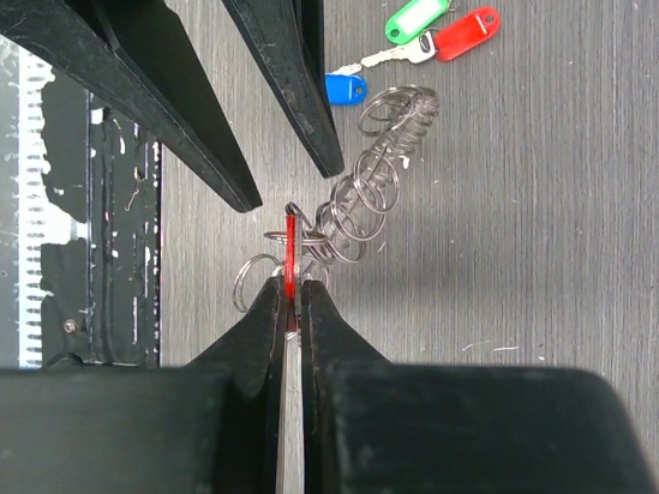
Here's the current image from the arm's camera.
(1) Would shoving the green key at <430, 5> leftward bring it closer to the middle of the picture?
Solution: yes
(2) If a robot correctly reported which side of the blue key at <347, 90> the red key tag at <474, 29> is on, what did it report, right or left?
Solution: right
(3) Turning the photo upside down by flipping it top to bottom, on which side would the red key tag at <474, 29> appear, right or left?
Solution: right
